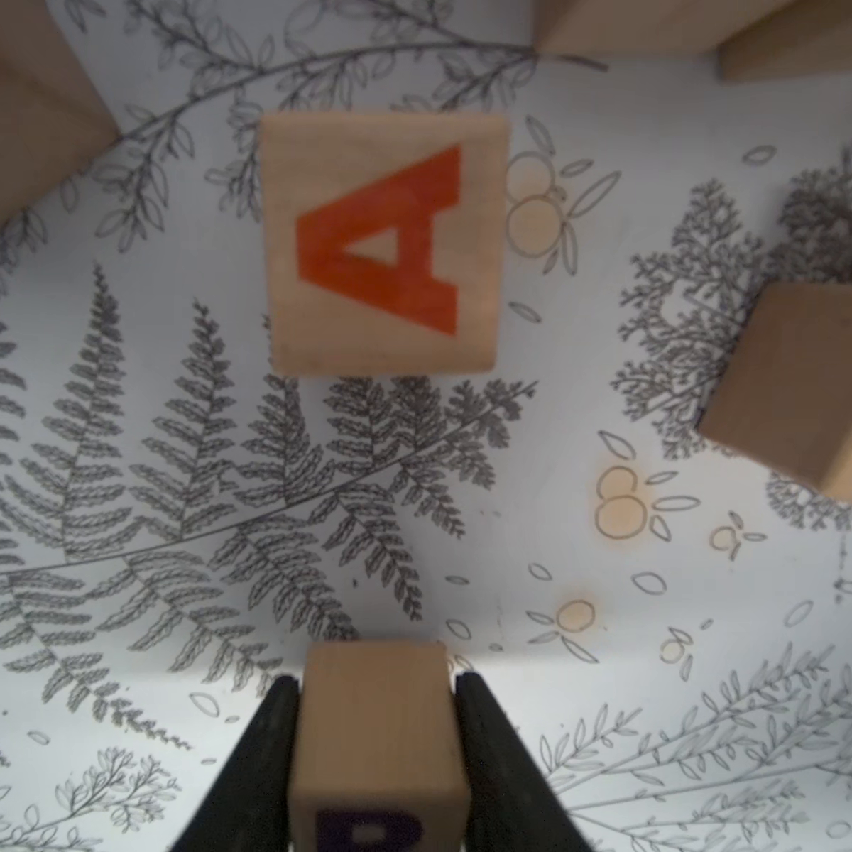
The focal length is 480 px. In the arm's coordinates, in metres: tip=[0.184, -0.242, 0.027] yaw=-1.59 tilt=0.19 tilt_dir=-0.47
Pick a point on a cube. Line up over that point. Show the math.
Cube: at (380, 794)
Going straight down, the gripper lands at: (370, 693)
Gap right in the image ≈ 0.000 m
Gap up in the image ≈ 0.002 m
Image right, in the arm's axes = (cos(yaw), sin(yaw)) = (cos(-1.59), sin(-1.59)) = (-0.019, -1.000)
Image up, in the arm's axes = (-sin(yaw), cos(yaw)) = (1.000, -0.019)
Move = gap right × image right + gap up × image up = 0.000 × (-0.019, -1.000) + 0.002 × (1.000, -0.019) = (0.002, 0.000) m
Goal = tip + move = (0.184, -0.242) + (0.002, 0.000) = (0.186, -0.242) m
Distance to move = √(0.002² + 0.000²) = 0.002 m
Lined up to begin with (within 0.02 m)? 0.002 < 0.02, so yes
